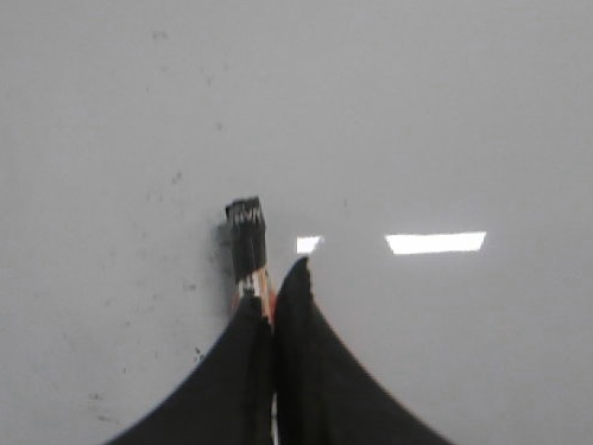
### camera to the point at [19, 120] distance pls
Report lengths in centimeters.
Maybe 35.1 centimeters.

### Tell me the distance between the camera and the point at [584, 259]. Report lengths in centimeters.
The depth is 35.9 centimeters.

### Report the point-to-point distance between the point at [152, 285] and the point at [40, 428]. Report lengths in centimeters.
I'd say 10.0 centimeters.

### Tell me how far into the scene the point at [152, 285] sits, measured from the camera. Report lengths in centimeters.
The depth is 34.4 centimeters.

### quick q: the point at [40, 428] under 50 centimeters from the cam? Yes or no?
Yes.

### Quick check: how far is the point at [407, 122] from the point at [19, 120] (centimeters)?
About 23.8 centimeters apart.

